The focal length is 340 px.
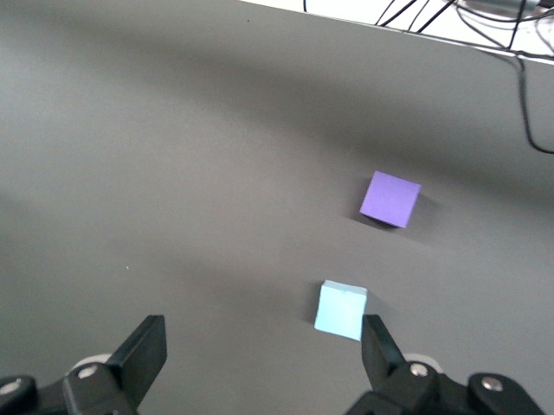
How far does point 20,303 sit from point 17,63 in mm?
496

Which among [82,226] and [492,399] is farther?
[82,226]

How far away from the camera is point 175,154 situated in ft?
1.94

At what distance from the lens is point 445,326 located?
1.545 ft

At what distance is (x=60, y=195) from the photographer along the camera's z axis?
64.6 centimetres

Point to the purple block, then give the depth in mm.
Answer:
(389,198), 447 mm

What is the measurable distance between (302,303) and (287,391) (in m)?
0.14

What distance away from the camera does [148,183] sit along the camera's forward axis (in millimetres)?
601

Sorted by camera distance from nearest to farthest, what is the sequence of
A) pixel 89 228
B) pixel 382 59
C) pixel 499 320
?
1. pixel 499 320
2. pixel 382 59
3. pixel 89 228

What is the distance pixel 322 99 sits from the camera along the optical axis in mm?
537

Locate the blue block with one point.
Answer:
(340, 309)

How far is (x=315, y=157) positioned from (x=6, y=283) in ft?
2.16

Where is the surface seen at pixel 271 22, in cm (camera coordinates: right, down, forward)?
(-1.4, -31.9, 56.8)

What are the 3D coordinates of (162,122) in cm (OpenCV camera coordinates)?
(-21.1, -15.6, 60.3)

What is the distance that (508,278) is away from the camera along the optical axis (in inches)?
17.98

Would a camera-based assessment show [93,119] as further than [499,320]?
Yes

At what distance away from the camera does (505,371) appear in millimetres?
450

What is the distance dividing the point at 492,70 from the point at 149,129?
564 millimetres

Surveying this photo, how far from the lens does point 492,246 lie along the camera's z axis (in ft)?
1.52
